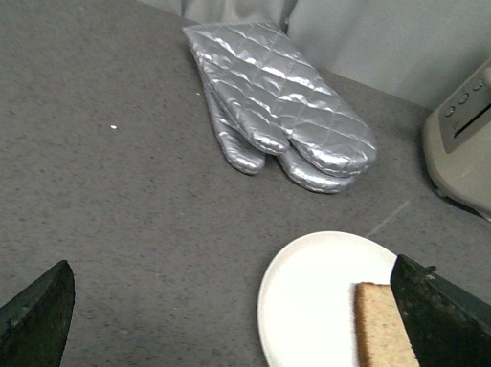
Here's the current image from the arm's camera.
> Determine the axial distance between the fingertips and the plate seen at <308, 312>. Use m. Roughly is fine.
0.16 m ahead.
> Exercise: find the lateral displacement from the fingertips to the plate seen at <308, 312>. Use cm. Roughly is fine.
9 cm right, approximately.
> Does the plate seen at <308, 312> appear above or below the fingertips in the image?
The plate seen at <308, 312> appears below the fingertips in the image.
